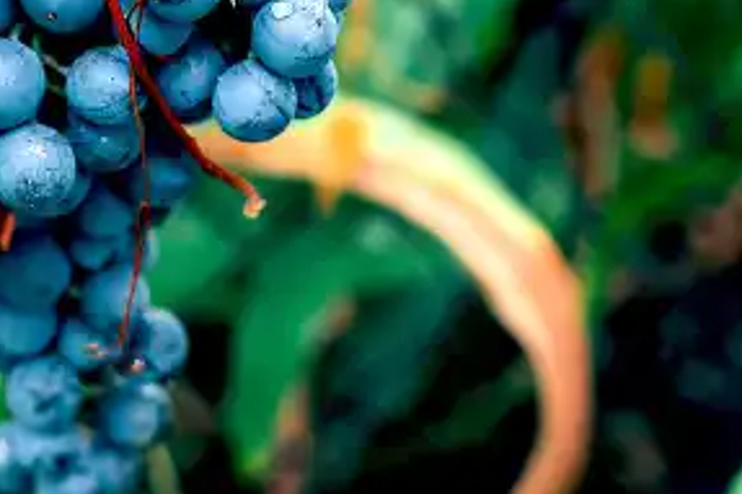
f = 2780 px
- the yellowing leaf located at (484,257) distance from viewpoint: 78.8 centimeters
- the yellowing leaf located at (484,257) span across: 2.5 centimeters
